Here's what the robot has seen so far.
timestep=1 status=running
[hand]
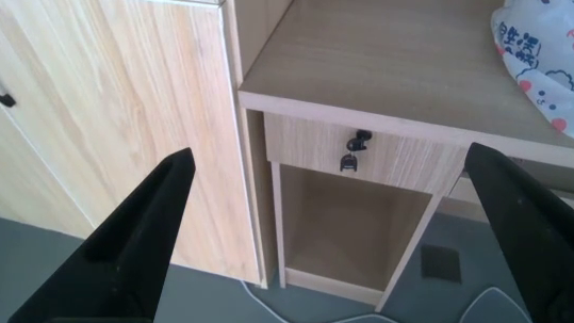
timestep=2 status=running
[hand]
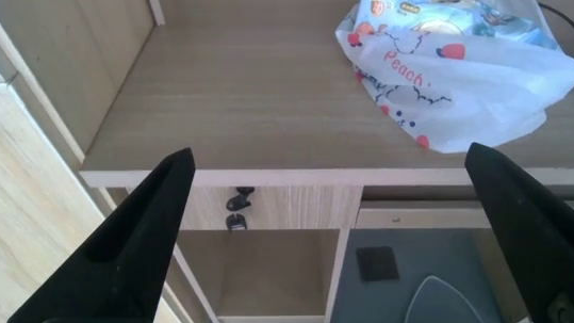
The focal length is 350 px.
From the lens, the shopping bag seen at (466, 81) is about 0.377 m away.
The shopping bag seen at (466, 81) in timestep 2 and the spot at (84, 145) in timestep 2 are 0.423 m apart.
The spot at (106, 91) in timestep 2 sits 0.442 m from the camera.
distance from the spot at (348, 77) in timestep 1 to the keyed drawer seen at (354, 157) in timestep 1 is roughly 0.112 m
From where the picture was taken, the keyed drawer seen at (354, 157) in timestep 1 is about 0.492 m away.
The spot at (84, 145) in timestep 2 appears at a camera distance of 0.395 m.
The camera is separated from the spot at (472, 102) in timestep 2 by 0.375 m.
